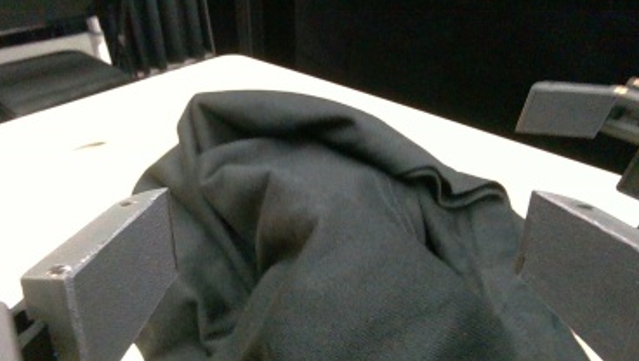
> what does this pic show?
A wrist or gripper camera view of a rumpled black cloth on a white table, with gray gripper jaws at the left and right.
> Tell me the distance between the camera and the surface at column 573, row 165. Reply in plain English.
The distance from the camera to the surface at column 573, row 165 comes out to 32.4 centimeters.
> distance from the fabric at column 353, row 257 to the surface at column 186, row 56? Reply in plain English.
The fabric at column 353, row 257 and the surface at column 186, row 56 are 266.9 centimeters apart.
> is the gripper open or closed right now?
The gripper is open, with its jaws spread well apart.
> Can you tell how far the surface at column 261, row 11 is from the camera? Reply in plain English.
The distance between the lens and the surface at column 261, row 11 is 146.7 centimeters.
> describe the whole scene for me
A crumpled black cloth lies on a white table, with gray gripper jaws on either side of it. Another gray block-shaped part, similar to the jaws, sticks in from the upper right. Behind the table it's mostly dark, with a black chair and some dark pleated drapery at the upper left.
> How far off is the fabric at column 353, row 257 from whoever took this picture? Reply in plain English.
The fabric at column 353, row 257 sits 10.4 centimeters from the camera.
